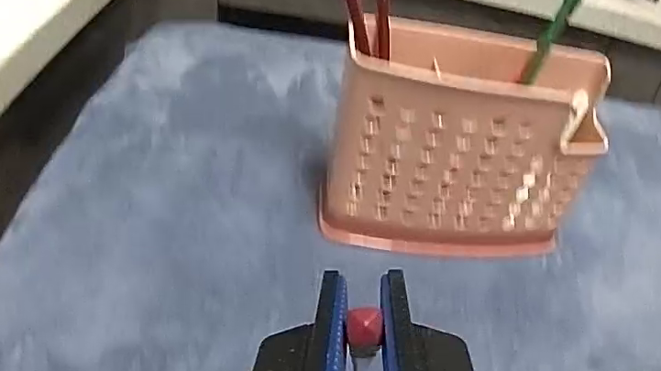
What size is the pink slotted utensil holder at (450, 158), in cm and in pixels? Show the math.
Actual size ≈ 16.2 cm
Edge pixels: (448, 255), (488, 34)
Apparent size = √((488 - 448)² + (255 - 34)²) = 225 px
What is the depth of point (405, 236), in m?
0.40
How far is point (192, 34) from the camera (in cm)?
58.0
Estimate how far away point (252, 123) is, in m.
0.48
